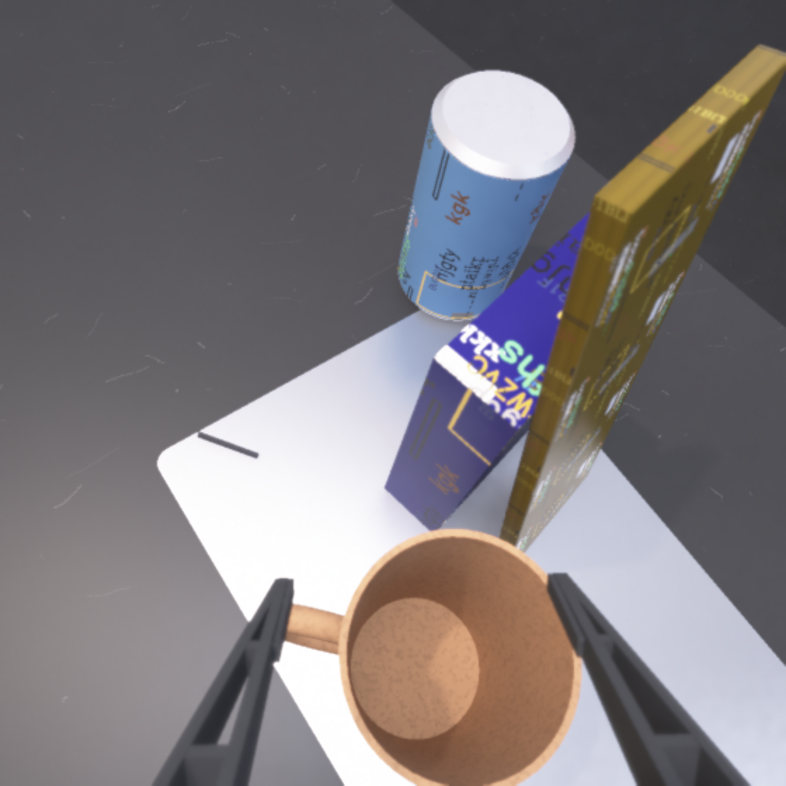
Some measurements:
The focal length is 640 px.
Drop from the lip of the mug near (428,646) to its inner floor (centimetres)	10 cm
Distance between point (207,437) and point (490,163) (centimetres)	19 cm
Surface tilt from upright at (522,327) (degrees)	90 degrees
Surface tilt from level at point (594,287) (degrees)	90 degrees
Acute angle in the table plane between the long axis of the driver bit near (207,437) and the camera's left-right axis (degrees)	19 degrees
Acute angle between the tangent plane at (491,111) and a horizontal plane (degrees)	0 degrees
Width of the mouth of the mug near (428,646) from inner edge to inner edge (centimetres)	7 cm
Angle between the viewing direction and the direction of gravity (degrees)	27 degrees
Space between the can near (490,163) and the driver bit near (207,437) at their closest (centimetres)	13 cm
